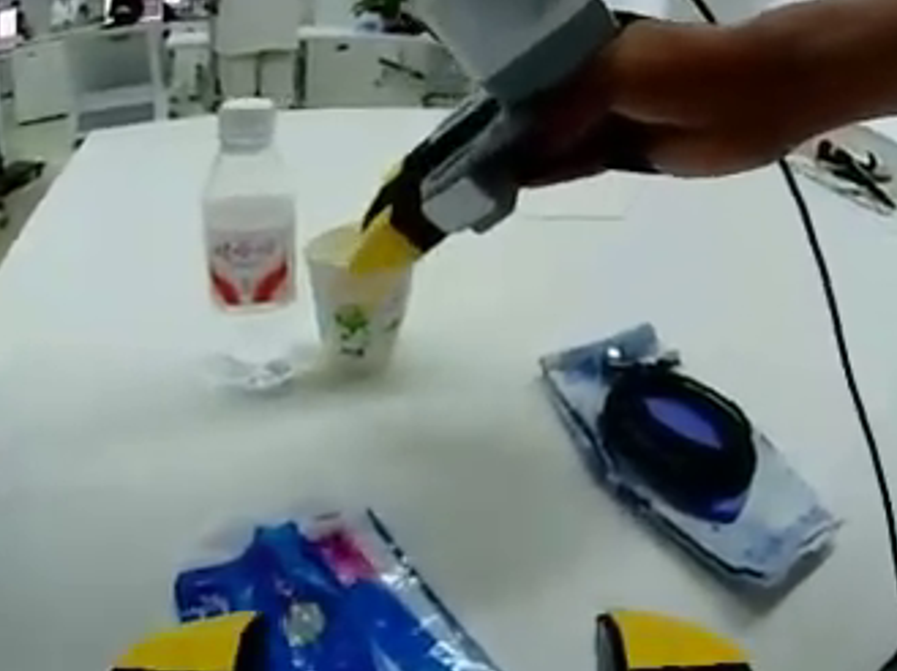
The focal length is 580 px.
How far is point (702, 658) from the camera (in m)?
0.085
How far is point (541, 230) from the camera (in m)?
0.627
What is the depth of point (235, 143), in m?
0.278
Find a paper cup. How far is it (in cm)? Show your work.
Pixel: (361, 309)
Edges: (314, 298), (407, 298)
Span in the image = 407 - 314 = 93 px
Physical span: about 5.8 cm
Distance = focal length * physical span / span in the image = 580 * 5.8 / 93 = 36.2 cm
